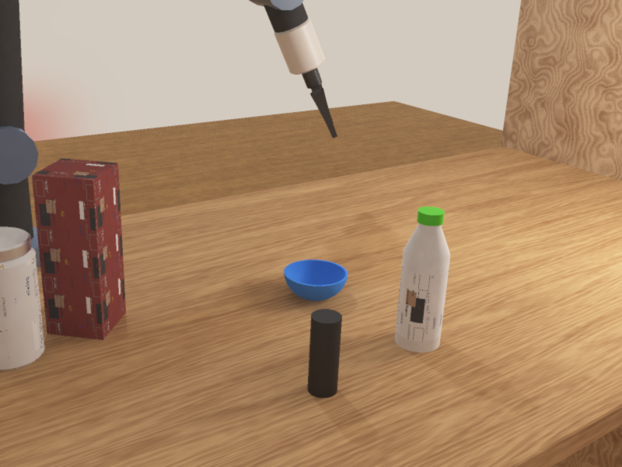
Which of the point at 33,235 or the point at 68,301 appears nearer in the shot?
the point at 68,301

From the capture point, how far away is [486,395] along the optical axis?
795 millimetres

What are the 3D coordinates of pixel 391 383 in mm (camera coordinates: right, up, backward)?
(88, -164, -809)

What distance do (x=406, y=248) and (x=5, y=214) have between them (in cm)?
55.4

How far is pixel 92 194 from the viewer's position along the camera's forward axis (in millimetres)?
803

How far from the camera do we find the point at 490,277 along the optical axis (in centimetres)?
108.5

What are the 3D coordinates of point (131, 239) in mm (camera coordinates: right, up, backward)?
(-281, -9, -1161)

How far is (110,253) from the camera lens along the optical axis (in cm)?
86.3

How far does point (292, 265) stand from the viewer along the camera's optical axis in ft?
3.331

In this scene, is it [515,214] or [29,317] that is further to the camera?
[515,214]

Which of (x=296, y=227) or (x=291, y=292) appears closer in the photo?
(x=291, y=292)

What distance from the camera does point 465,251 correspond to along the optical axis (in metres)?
1.174

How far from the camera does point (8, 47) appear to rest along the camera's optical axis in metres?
0.946

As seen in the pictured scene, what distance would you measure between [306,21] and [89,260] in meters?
0.557

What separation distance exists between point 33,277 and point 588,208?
1.029m

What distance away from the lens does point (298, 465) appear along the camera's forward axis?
0.675 metres

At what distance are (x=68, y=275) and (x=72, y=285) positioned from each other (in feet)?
0.039
